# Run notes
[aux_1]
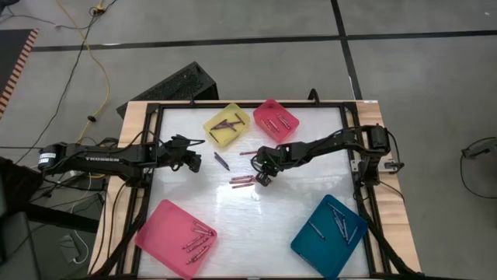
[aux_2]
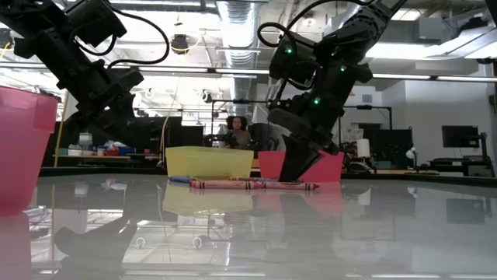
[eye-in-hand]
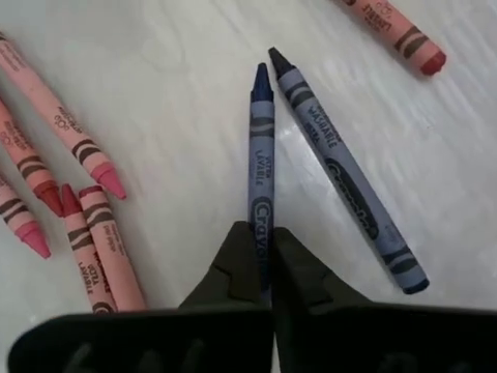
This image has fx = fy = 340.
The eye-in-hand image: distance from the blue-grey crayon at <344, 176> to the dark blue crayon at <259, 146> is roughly 3 cm
